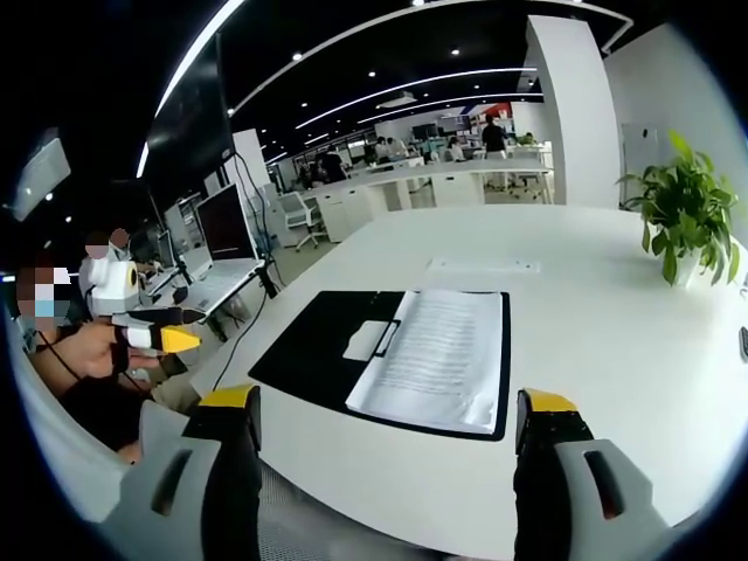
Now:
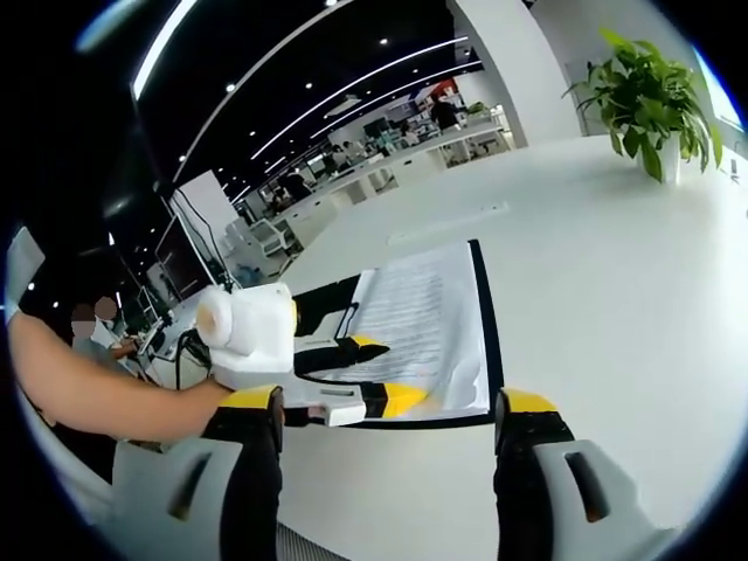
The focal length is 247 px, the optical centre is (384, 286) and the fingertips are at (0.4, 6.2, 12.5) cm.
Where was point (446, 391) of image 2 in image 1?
[467, 411]
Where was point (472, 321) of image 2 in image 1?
[494, 363]
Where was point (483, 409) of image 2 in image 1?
[491, 430]
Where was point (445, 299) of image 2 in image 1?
[476, 340]
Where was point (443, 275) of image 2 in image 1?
[477, 318]
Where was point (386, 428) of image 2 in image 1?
[413, 430]
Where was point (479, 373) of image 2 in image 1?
[494, 404]
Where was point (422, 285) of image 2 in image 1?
[458, 322]
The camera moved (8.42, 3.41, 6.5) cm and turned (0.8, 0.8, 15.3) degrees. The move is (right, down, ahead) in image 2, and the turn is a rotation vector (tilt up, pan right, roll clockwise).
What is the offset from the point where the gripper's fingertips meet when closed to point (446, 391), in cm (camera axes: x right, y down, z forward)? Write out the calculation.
In image 1: (467, 411)
Lens distortion: too large to triangulate
Depth by eye ~ 20.6 cm
Right of the camera ~ 5.7 cm
Down from the camera ~ 9.7 cm
Offset = (right, down, depth) - fingertips = (5.7, 9.7, 20.6) - (0.4, 6.2, 12.5) = (5.3, 3.5, 8.1) cm
Between the fingers? no
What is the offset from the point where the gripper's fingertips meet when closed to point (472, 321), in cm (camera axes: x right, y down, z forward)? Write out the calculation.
In image 1: (494, 363)
Lens distortion: too large to triangulate
Depth by eye ~ 26.2 cm
Right of the camera ~ 9.9 cm
Down from the camera ~ 4.0 cm
Offset = (right, down, depth) - fingertips = (9.9, 4.0, 26.2) - (0.4, 6.2, 12.5) = (9.5, -2.2, 13.7) cm
Between the fingers? no
